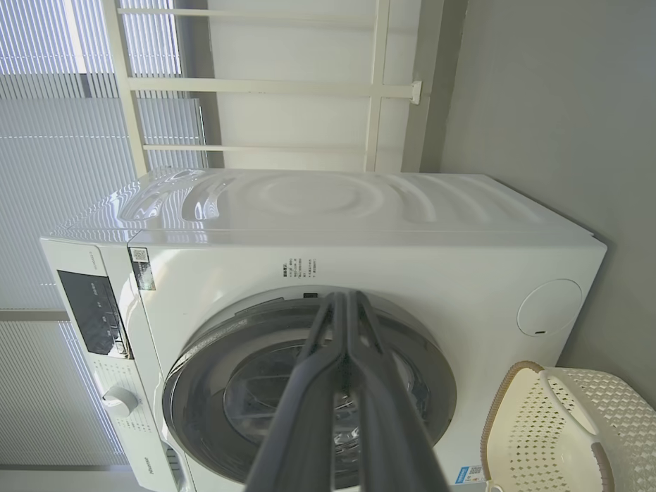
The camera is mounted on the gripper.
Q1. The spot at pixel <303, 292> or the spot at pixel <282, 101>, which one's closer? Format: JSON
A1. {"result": "spot at pixel <303, 292>"}

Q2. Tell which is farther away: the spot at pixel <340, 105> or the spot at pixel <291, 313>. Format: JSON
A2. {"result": "spot at pixel <340, 105>"}

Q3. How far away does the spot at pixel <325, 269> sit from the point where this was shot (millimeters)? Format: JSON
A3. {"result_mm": 395}

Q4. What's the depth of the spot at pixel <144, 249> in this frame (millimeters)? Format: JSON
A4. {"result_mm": 381}

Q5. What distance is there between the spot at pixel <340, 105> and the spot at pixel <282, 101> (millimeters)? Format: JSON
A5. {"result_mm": 179}

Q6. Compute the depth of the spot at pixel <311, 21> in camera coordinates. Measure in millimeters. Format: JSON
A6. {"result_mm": 964}

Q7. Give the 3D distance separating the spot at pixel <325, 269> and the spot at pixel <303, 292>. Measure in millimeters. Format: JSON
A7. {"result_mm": 37}

